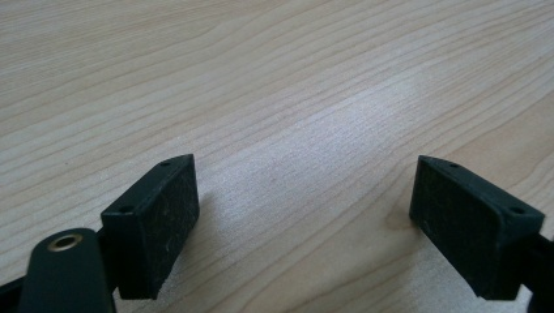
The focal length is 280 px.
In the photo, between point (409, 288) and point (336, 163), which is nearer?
point (409, 288)

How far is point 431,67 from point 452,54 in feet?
0.055

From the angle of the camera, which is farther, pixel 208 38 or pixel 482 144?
pixel 208 38

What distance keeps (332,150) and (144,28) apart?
0.121 metres

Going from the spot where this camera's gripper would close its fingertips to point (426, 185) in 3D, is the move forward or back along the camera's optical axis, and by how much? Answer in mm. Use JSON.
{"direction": "back", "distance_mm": 30}

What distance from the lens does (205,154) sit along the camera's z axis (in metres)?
0.116

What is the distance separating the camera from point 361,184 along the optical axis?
0.364 ft

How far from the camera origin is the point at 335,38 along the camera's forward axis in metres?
0.150

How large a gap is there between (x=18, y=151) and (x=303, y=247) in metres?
0.121

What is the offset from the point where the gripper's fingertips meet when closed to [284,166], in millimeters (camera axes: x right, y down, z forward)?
(-7, -4, 1)

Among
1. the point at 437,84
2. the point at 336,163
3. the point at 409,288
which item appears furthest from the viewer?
the point at 437,84

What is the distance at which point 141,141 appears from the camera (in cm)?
11.8

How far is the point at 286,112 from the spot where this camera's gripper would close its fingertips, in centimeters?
3.1

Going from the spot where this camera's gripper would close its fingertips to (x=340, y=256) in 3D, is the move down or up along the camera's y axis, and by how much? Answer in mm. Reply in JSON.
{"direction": "down", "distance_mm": 27}

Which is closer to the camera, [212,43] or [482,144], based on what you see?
[482,144]

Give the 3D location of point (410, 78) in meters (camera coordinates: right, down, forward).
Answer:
(0.065, -0.038, 0.137)

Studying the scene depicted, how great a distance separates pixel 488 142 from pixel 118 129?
159 mm

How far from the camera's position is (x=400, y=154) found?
0.117 meters

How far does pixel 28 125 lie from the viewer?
12.1 centimetres

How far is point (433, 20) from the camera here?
0.159 metres

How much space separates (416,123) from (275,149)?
0.209 ft

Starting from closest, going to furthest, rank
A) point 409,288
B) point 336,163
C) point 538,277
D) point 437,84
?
1. point 538,277
2. point 409,288
3. point 336,163
4. point 437,84

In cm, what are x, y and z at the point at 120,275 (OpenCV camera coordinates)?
(-3.5, 2.7, 6.3)

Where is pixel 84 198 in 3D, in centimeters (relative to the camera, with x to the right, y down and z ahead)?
(-7.3, 1.6, 10.6)

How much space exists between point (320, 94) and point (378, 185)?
49 mm

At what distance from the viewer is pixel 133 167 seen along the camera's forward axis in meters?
0.113

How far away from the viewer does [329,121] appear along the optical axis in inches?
4.91
